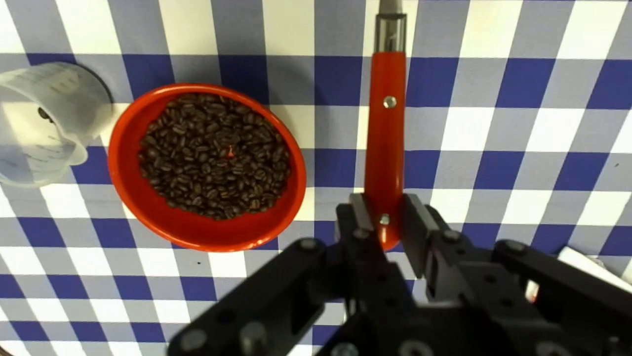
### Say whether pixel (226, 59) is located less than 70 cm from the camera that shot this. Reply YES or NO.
YES

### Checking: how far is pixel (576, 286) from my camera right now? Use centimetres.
10.3 cm

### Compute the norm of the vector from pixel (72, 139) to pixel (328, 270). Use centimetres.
25.6 cm

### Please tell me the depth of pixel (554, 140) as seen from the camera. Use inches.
13.7 in

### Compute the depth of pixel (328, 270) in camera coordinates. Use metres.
0.116 m

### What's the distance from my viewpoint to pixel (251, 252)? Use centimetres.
42.0 cm

